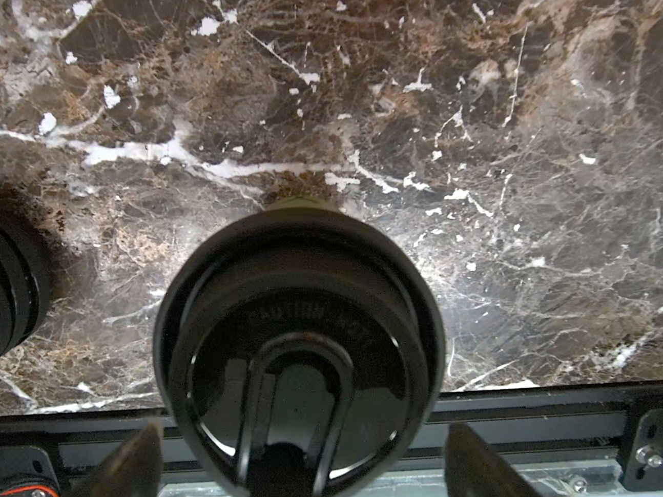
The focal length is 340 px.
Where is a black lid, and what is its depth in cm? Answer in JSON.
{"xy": [298, 337], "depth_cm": 8.7}
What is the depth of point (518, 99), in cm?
18.5
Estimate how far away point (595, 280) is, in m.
0.215
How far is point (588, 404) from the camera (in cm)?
24.4
